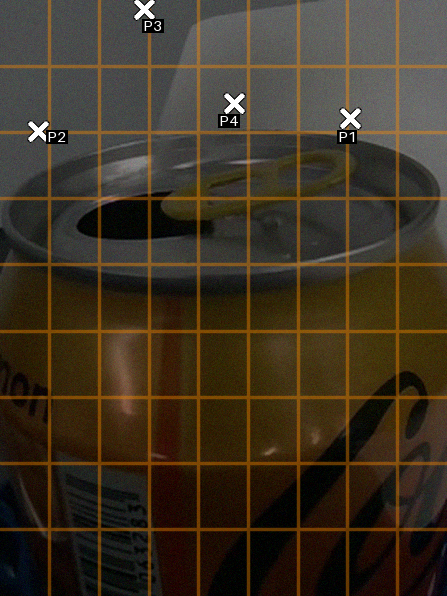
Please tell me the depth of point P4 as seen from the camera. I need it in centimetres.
50.5 cm
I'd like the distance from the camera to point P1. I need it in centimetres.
45.2 cm
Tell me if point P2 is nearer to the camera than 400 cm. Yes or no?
yes
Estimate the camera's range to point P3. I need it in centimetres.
142.3 cm
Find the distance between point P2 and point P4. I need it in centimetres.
123.3 cm
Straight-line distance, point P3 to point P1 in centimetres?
113.5 cm
